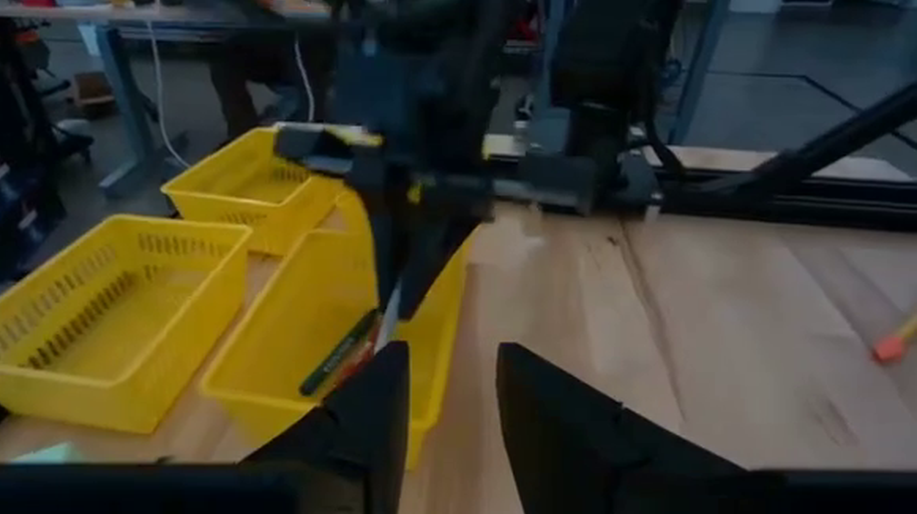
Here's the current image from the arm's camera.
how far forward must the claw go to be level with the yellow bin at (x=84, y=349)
about 19.8 centimetres
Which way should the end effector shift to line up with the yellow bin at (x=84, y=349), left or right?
left
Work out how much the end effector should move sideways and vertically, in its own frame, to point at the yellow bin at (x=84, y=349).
22.7 centimetres to the left, then 9.9 centimetres down
